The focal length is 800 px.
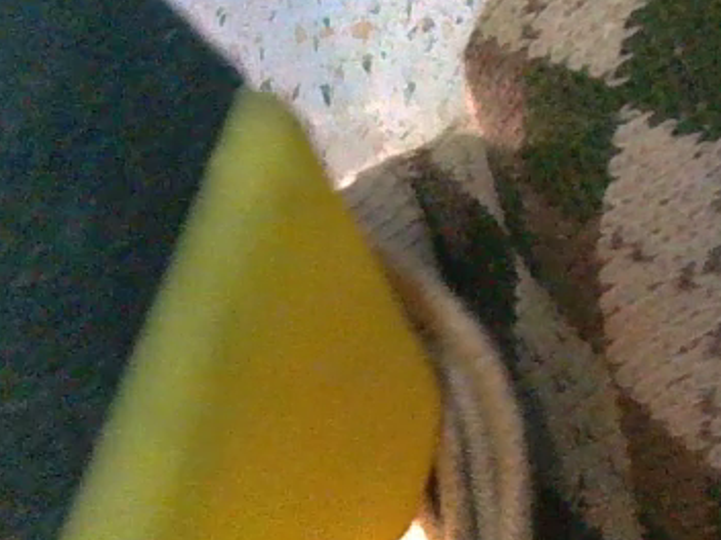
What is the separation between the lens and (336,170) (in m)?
0.13

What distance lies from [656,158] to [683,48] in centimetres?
1.0

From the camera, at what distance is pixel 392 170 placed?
0.10 m

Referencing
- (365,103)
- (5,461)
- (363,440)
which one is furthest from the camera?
(365,103)

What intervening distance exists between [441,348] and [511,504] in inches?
0.68

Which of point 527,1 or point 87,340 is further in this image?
point 527,1

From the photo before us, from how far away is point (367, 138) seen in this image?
0.13 metres

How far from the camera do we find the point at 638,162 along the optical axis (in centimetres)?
7.5

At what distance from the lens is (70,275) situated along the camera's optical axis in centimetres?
4.6

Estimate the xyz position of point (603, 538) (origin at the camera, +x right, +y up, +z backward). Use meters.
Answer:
(0.026, -0.029, -0.082)

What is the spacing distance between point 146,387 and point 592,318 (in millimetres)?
49

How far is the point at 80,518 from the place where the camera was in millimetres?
44

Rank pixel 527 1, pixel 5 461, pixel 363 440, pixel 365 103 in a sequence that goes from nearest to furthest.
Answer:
pixel 5 461
pixel 363 440
pixel 527 1
pixel 365 103

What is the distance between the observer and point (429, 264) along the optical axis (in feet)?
0.31

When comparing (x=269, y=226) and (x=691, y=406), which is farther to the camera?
(x=691, y=406)

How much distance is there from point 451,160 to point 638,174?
2.9 cm

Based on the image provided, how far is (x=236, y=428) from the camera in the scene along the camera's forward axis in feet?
0.16

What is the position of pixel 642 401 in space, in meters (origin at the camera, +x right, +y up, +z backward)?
(0.028, -0.013, -0.076)

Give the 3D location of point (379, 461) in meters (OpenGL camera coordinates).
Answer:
(0.002, -0.016, -0.069)

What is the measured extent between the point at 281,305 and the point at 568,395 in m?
0.04

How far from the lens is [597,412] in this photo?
0.08 meters

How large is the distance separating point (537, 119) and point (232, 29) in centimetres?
9.1

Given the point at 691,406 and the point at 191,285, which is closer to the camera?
the point at 191,285
